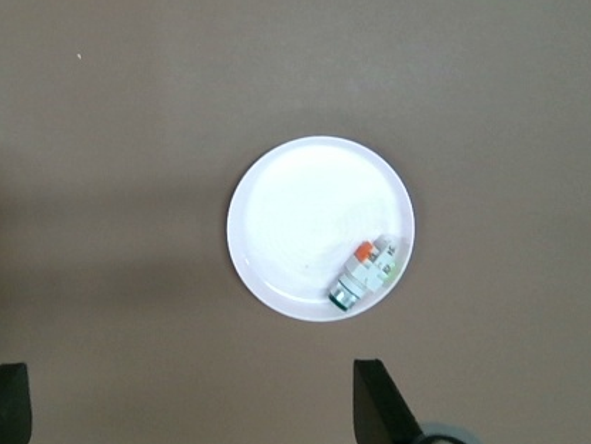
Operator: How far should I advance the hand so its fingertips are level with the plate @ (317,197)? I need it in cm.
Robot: 39.1
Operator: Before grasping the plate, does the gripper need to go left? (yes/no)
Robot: No.
